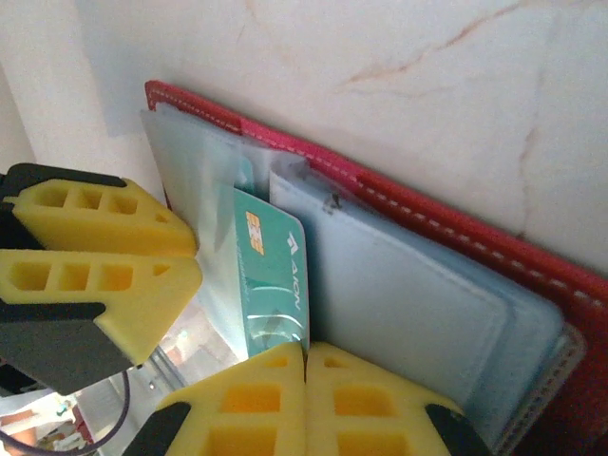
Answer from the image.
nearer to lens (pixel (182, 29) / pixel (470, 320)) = pixel (470, 320)
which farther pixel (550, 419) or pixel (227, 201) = pixel (227, 201)
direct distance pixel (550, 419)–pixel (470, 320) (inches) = 0.9
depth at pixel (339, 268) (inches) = 3.1
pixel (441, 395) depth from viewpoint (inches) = 2.7
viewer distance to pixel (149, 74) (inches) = 5.9
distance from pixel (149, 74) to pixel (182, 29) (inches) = 1.5
